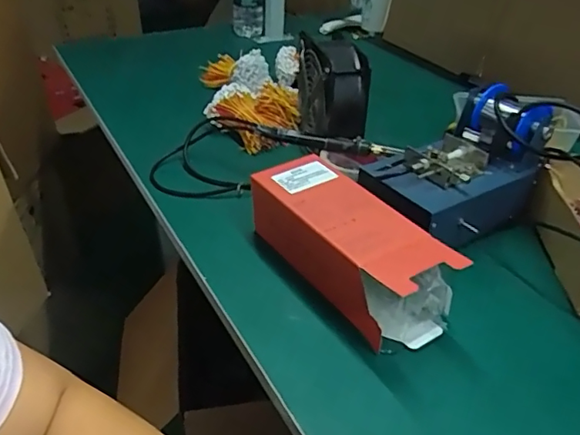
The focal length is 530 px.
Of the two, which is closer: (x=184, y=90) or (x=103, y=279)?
(x=184, y=90)

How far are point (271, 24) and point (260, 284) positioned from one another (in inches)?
32.16

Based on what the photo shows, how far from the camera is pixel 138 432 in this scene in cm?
32.8

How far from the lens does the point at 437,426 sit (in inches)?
16.12

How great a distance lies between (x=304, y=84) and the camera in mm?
764

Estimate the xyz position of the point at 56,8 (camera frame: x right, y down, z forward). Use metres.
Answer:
(-0.842, -0.752, 1.972)

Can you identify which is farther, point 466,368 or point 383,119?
point 383,119

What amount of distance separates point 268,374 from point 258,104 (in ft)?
1.600

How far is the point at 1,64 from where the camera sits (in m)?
1.262

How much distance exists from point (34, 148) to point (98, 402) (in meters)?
1.126

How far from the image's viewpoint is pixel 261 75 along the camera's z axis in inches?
35.71

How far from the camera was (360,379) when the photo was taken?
1.436 feet

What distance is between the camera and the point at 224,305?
499 mm

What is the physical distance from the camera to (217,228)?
24.21 inches

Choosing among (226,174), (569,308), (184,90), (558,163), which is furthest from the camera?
(184,90)

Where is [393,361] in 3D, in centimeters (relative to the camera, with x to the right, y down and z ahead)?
(9.1, 12.6, 45.4)

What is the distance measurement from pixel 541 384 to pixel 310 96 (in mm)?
475

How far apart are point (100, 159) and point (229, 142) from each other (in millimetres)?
831

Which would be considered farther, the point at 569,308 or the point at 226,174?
the point at 226,174

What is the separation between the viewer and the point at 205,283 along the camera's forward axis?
21.02 inches

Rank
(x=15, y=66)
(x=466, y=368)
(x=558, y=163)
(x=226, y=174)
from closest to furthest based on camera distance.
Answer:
(x=466, y=368) < (x=558, y=163) < (x=226, y=174) < (x=15, y=66)

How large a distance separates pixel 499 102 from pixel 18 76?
1140mm

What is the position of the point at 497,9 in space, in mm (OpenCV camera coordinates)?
(485, -486, 1252)
